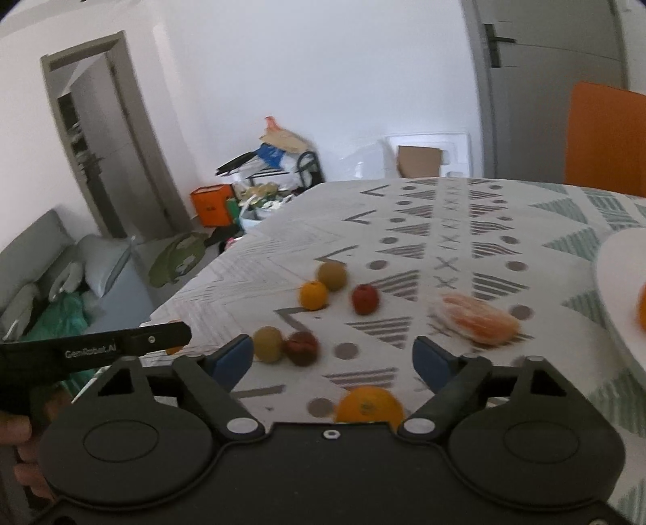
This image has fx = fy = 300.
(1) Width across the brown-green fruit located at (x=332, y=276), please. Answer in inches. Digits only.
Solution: 1.1
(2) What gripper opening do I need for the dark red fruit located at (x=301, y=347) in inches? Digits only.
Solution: 1.0
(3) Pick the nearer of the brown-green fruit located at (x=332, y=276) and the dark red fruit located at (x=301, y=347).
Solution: dark red fruit
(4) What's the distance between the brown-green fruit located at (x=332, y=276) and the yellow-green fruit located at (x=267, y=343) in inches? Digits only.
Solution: 3.4
